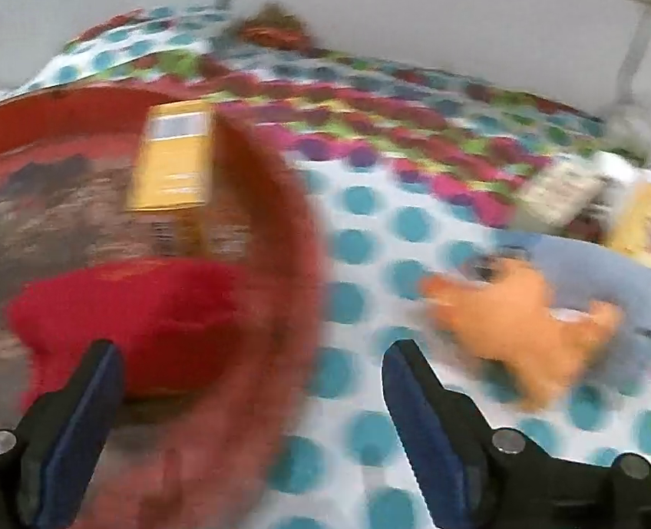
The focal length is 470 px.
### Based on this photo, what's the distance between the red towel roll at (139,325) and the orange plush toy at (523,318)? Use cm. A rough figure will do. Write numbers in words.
Fourteen centimetres

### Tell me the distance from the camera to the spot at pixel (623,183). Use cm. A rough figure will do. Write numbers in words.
Twenty-four centimetres

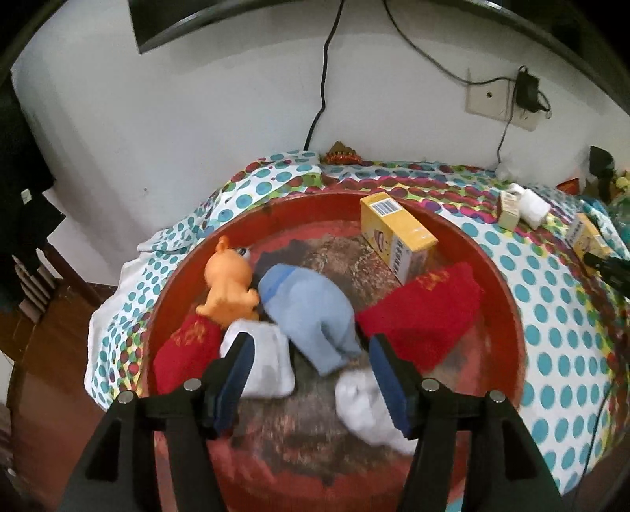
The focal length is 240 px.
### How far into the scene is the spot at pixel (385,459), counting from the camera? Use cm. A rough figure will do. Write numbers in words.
Thirteen centimetres

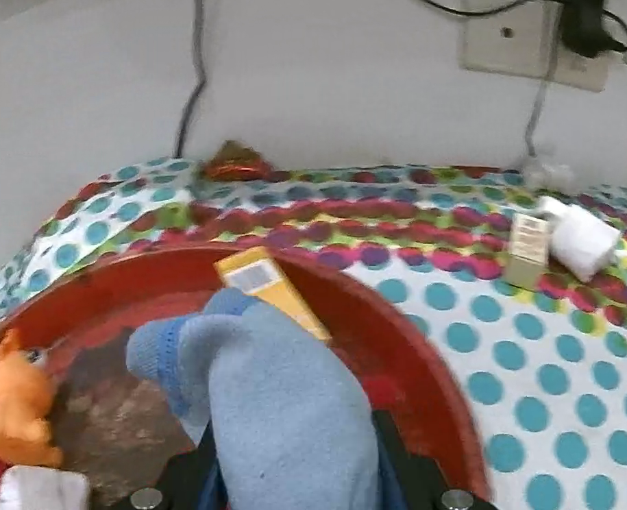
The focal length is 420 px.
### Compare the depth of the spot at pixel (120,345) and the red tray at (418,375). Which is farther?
The spot at pixel (120,345)

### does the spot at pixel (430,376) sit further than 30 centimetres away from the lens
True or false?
False

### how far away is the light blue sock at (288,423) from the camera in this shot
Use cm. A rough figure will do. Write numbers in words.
Nine centimetres

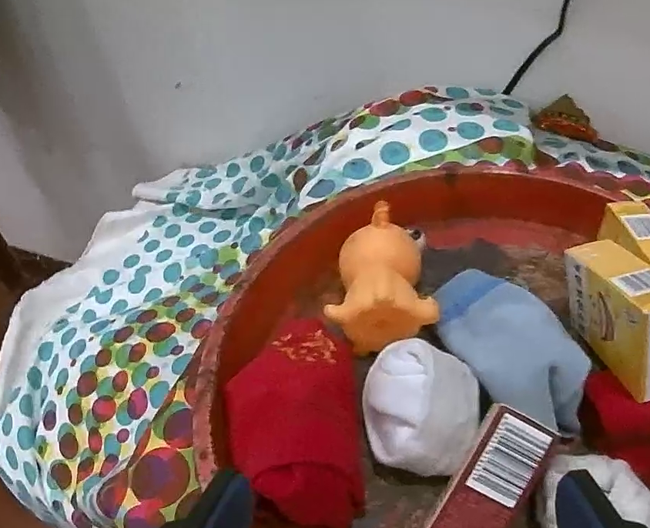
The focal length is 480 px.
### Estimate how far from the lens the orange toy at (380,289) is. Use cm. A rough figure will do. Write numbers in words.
Twenty-three centimetres

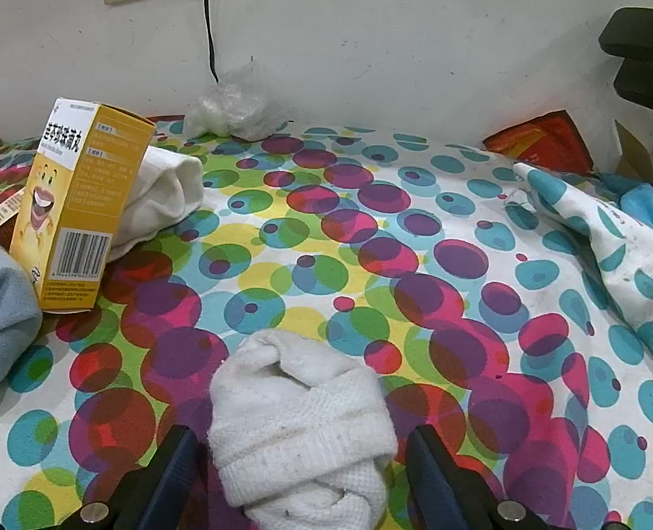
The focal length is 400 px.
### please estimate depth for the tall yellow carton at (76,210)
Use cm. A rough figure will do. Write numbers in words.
Thirteen centimetres

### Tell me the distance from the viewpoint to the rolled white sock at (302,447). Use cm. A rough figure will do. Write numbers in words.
Eight centimetres

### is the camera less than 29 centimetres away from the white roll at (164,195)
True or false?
True

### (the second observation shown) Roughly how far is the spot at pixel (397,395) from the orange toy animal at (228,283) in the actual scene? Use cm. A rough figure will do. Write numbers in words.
Sixteen centimetres

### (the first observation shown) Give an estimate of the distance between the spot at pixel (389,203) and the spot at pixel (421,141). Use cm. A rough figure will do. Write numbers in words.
Seven centimetres

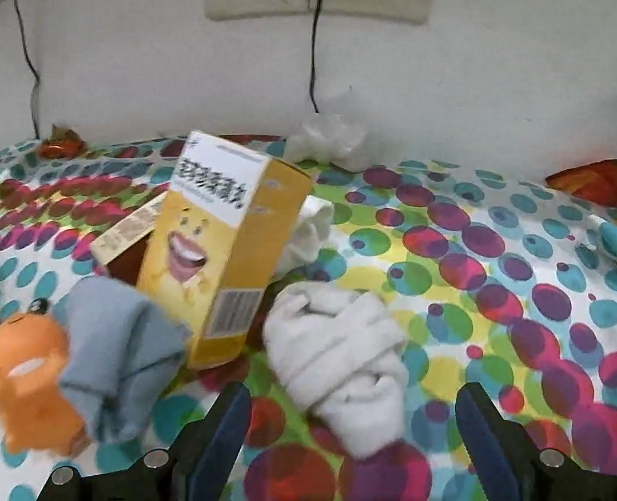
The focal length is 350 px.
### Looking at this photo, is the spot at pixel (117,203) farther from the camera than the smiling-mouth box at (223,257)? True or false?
True

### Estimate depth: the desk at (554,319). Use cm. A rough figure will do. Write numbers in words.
Sixteen centimetres

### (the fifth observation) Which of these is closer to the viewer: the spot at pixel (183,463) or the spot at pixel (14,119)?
The spot at pixel (183,463)

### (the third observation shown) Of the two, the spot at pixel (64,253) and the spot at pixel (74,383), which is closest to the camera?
The spot at pixel (74,383)

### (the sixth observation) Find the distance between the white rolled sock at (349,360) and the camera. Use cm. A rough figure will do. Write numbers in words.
Twelve centimetres

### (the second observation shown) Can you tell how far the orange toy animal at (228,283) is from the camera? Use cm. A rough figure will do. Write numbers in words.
Nineteen centimetres

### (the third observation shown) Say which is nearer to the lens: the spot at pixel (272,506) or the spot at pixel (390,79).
The spot at pixel (272,506)

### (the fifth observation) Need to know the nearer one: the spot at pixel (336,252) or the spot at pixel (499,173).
The spot at pixel (336,252)

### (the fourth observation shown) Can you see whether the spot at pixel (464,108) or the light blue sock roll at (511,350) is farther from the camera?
The spot at pixel (464,108)

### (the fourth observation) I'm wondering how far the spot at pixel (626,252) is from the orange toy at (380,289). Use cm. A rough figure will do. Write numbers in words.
Thirteen centimetres

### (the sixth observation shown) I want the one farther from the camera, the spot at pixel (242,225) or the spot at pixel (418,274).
The spot at pixel (418,274)

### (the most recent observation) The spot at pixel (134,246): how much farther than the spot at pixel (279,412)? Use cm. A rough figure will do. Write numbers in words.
Four centimetres

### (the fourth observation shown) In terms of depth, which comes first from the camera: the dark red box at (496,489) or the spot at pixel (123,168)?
The dark red box at (496,489)

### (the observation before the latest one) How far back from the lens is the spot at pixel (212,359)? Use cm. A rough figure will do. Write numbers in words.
Fourteen centimetres

